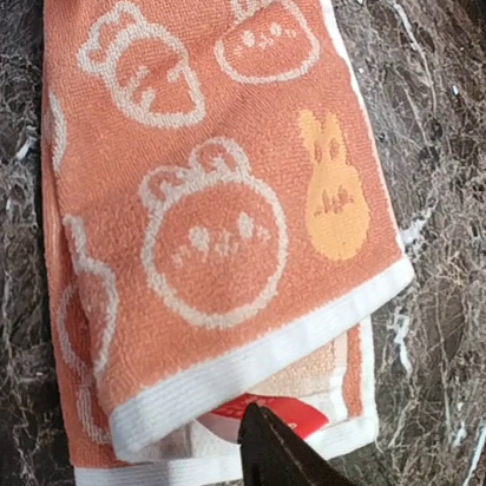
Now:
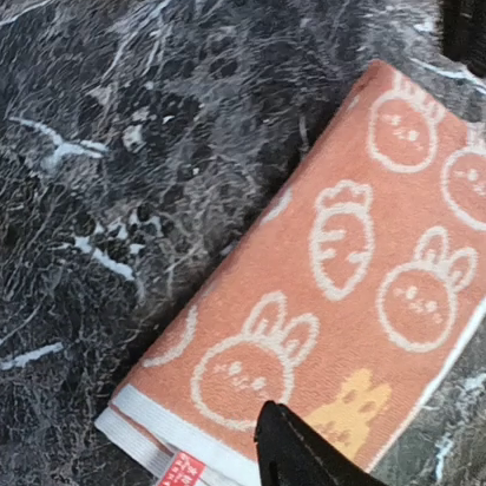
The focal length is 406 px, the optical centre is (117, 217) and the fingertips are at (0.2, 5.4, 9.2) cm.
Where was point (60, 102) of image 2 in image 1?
out of view
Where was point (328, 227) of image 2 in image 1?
[124, 77]
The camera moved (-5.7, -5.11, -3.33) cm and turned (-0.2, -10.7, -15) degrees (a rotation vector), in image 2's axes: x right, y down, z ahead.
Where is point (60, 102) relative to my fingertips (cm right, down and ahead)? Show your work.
Match in image 1: out of view, so can't triangulate
Depth by eye ~ 24.4 cm
Right of the camera ~ -3.5 cm
Down from the camera ~ -7.2 cm
Offset = (right, down, depth) - fingertips = (-3.5, -7.2, 24.4) - (0.2, 5.4, 9.2) = (-3.7, -12.6, 15.2) cm
Between the fingers? no
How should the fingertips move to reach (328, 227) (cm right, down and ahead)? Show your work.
Match in image 1: (124, 77)
Lens distortion: significant, but it mostly cancels in the depth
Without the rotation = (124, 77) rotated by (0.2, 10.7, 15) degrees = (238, 88)
Disparity in y = 88 - 227 = -139 px
Pixels from centre = 88 - 217 = -129 px
Depth = (focal length * move down - pixels from centre * move ahead) / disparity = (406 * (-5.11) - (-129) * (-3.33)) / (-139) = (-2074.66 - 429.57) / (-139) = -2504.23 / (-139) = 18.0 cm
Right of the camera ~ 10.3 cm
Down from the camera ~ 0.5 cm
Offset = (right, down, depth) - fingertips = (10.3, 0.5, 18.0) - (0.2, 5.4, 9.2) = (10.1, -4.9, 8.8) cm
Between the fingers? no
